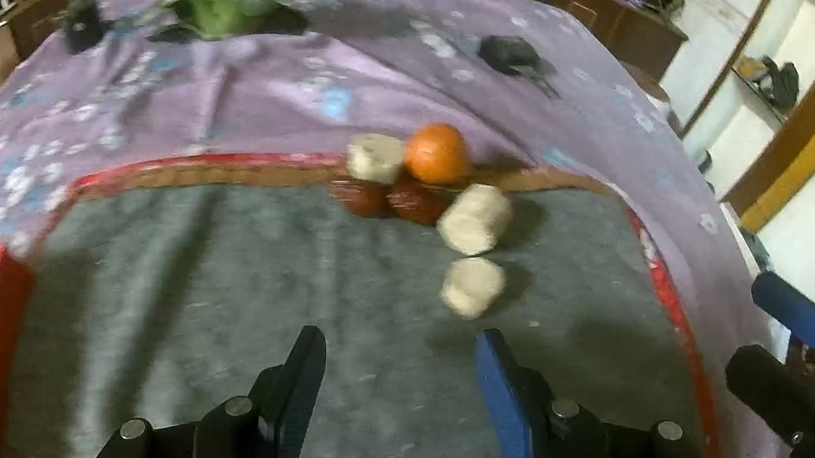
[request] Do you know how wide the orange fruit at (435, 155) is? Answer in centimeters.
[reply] 3.3 cm or so.
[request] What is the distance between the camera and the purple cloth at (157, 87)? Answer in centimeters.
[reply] Approximately 24.3 cm.
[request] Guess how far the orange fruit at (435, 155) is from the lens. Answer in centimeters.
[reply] That's 18.6 cm.
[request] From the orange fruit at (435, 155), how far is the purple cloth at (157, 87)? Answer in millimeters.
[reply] The distance is about 246 mm.
